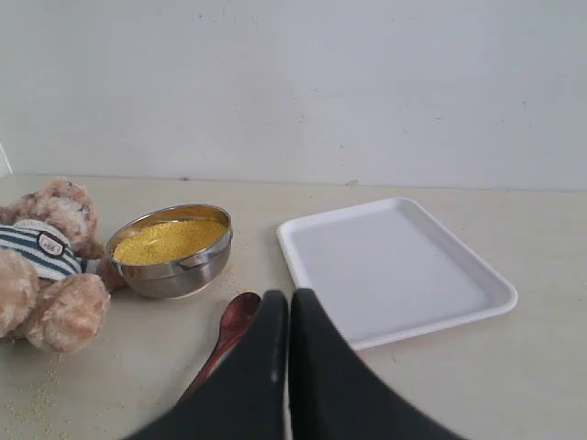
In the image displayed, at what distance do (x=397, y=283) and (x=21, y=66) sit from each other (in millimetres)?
774

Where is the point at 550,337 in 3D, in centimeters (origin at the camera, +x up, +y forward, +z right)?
(-11.5, 38.4, 21.8)

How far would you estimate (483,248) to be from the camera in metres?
0.515

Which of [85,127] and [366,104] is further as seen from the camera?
[85,127]

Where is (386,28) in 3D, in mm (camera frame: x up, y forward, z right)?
(222, 587, 122)

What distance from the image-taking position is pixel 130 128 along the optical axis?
0.821 m

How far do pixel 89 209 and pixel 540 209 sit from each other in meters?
0.545

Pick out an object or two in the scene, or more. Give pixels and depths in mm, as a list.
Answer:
- spoon [230,324]: 449 mm
- tray [394,266]: 508 mm

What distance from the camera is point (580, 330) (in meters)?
0.387

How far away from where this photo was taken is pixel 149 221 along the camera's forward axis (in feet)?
1.816

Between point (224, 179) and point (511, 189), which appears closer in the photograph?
point (511, 189)

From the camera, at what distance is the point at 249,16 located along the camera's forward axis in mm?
639

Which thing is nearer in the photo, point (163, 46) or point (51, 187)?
point (51, 187)

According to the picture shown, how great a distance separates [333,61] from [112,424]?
502 mm

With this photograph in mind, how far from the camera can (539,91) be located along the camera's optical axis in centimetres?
56.1

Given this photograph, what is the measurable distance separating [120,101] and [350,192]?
0.434 metres

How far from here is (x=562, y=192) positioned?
0.609 m

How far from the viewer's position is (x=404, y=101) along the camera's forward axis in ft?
2.055
